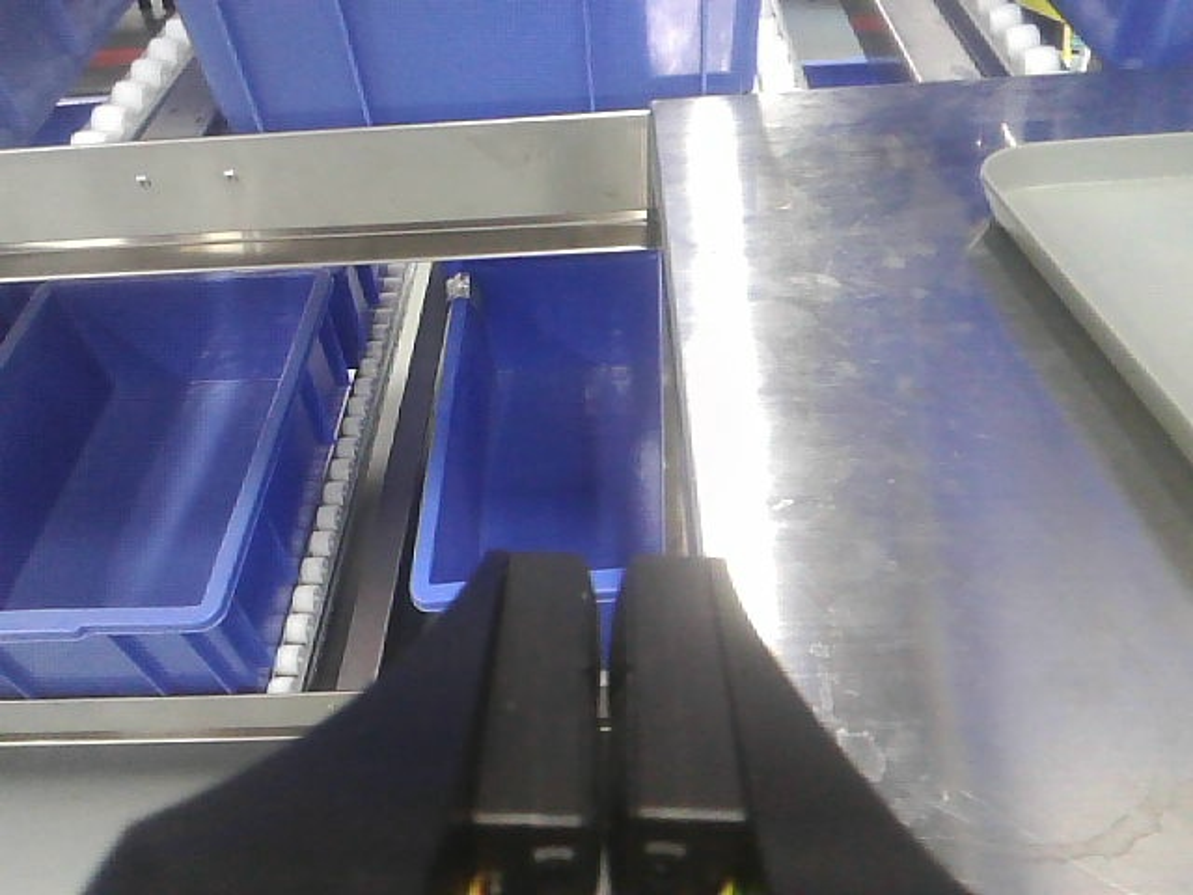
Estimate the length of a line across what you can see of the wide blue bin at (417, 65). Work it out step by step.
Physical span ≈ 31.2 cm
Edges: (204, 65), (755, 65)
Span in pixels = 755 - 204 = 551 px
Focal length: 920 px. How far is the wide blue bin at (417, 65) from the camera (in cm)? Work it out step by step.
Distance from the camera = focal length * physical span / span in pixels = 920 * 31.2 / 551 = 52.1 cm
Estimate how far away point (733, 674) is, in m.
0.092
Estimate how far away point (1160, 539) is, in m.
0.244
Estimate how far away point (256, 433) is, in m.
1.089
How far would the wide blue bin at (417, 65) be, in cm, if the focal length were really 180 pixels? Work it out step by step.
Distance from the camera = focal length * physical span / span in pixels = 180 * 31.2 / 551 = 10.2 cm
